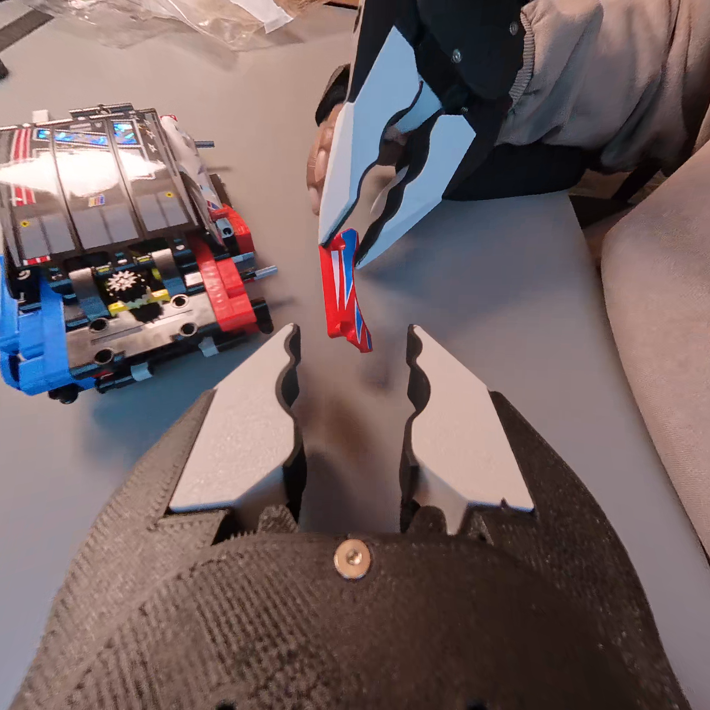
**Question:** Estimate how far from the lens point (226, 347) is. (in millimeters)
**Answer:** About 160 millimeters.

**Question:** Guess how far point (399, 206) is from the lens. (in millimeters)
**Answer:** The depth is 162 millimeters.

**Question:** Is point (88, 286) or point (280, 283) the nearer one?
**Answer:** Point (88, 286), it seems.

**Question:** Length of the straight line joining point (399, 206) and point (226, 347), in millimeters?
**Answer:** It comes to 121 millimeters.

